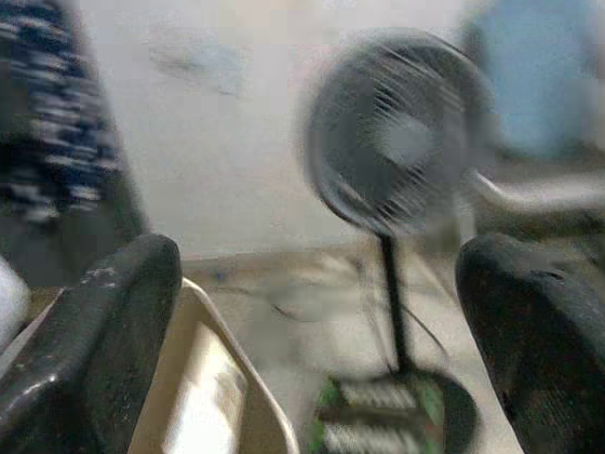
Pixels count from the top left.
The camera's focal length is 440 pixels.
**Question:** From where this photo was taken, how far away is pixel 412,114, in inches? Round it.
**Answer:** Maybe 23 in.

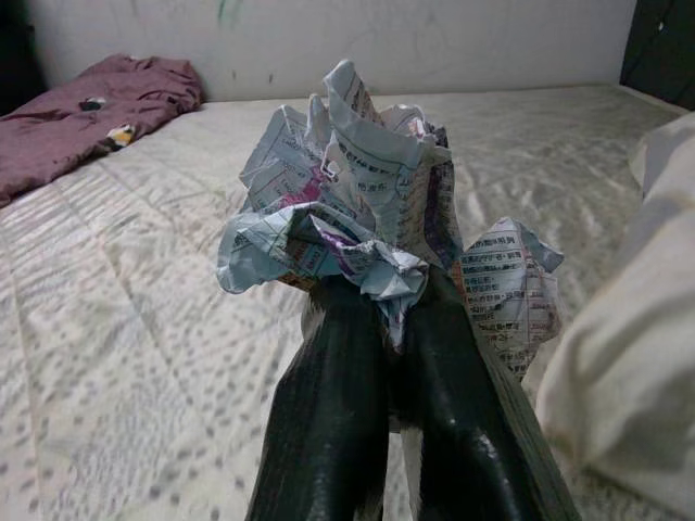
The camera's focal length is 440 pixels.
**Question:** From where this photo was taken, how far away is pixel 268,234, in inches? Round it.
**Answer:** Maybe 3 in.

